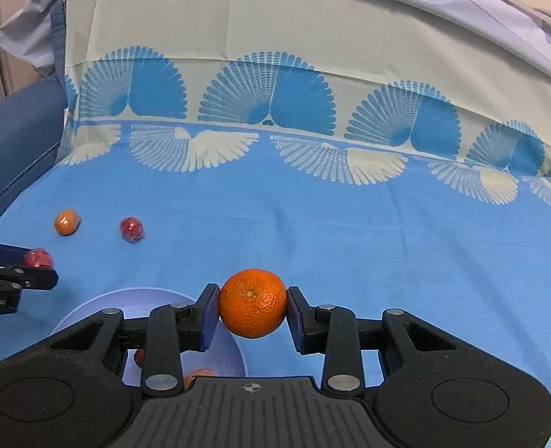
Checking point <218, 350> against the mandarin at pixel <253, 303>, the one with less depth is the mandarin at pixel <253, 303>.
Of the pair point <110, 266> and point <271, 281>, the one farther out is point <110, 266>.
The nearer to the camera, of point <41, 83> and point <461, 259>, is point <461, 259>.
In this image, the depth of point <295, 123> is roughly 61.0 cm.
From the viewpoint of this photo, point <157, 128> is 61.0 cm away.
The vector from the mandarin at pixel <253, 303> to point <110, 266> has a length of 29.8 cm.
The vector from point <41, 83> to point <271, 281> has a length of 75.8 cm.
